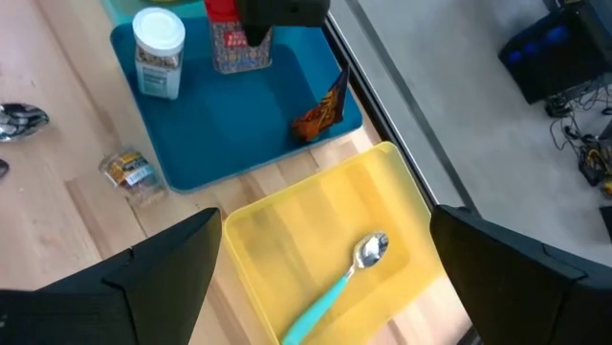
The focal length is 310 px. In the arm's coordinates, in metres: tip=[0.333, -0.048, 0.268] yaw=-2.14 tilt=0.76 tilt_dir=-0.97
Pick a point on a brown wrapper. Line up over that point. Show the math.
Brown wrapper: at (320, 114)
Where the gripper would land: (229, 260)
Error right in the image: about 0.081 m
Error up in the image: about 0.161 m
Image right, in the arm's axes = (cos(yaw), sin(yaw)) = (cos(-2.14), sin(-2.14)) = (-0.539, -0.842)
Image up, in the arm's axes = (-sin(yaw), cos(yaw)) = (0.842, -0.539)
Move = error right * image right + error up * image up = 0.081 * (-0.539, -0.842) + 0.161 * (0.842, -0.539) = (0.092, -0.155) m
Target = tip + move = (0.333, -0.048) + (0.092, -0.155) = (0.425, -0.203) m
Length of the move = sqrt(0.092^2 + (-0.155)^2) = 0.180 m
Lined up before moving (within 0.02 m)? 0.180 >= 0.02, so no
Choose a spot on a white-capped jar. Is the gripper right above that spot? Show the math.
White-capped jar: at (157, 53)
Where the gripper would land: (229, 260)
Error right in the image: about -0.095 m
Error up in the image: about 0.178 m
Image right, in the arm's axes = (cos(yaw), sin(yaw)) = (cos(-2.14), sin(-2.14)) = (-0.539, -0.842)
Image up, in the arm's axes = (-sin(yaw), cos(yaw)) = (0.842, -0.539)
Move = error right * image right + error up * image up = -0.095 * (-0.539, -0.842) + 0.178 * (0.842, -0.539) = (0.201, -0.016) m
Target = tip + move = (0.333, -0.048) + (0.201, -0.016) = (0.534, -0.064) m
Length of the move = sqrt(0.201^2 + (-0.016)^2) = 0.202 m
Lined up (within 0.02 m)? 0.202 >= 0.02, so no
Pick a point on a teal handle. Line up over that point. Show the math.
Teal handle: at (340, 282)
Where the gripper would land: (229, 260)
Error right in the image: about 0.142 m
Error up in the image: about -0.024 m
Image right, in the arm's axes = (cos(yaw), sin(yaw)) = (cos(-2.14), sin(-2.14)) = (-0.539, -0.842)
Image up, in the arm's axes = (-sin(yaw), cos(yaw)) = (0.842, -0.539)
Move = error right * image right + error up * image up = 0.142 * (-0.539, -0.842) + (-0.024) * (0.842, -0.539) = (-0.097, -0.107) m
Target = tip + move = (0.333, -0.048) + (-0.097, -0.107) = (0.236, -0.155) m
Length of the move = sqrt((-0.097)^2 + (-0.107)^2) = 0.144 m
Lined up before moving (within 0.02 m)? 0.144 >= 0.02, so no
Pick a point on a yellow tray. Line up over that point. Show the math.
Yellow tray: at (286, 220)
Where the gripper would land: (229, 260)
Error right in the image: about 0.069 m
Error up in the image: about 0.050 m
Image right, in the arm's axes = (cos(yaw), sin(yaw)) = (cos(-2.14), sin(-2.14)) = (-0.539, -0.842)
Image up, in the arm's axes = (-sin(yaw), cos(yaw)) = (0.842, -0.539)
Move = error right * image right + error up * image up = 0.069 * (-0.539, -0.842) + 0.050 * (0.842, -0.539) = (0.005, -0.085) m
Target = tip + move = (0.333, -0.048) + (0.005, -0.085) = (0.338, -0.133) m
Length of the move = sqrt(0.005^2 + (-0.085)^2) = 0.085 m
Lined up before moving (within 0.02 m)? 0.085 >= 0.02, so no
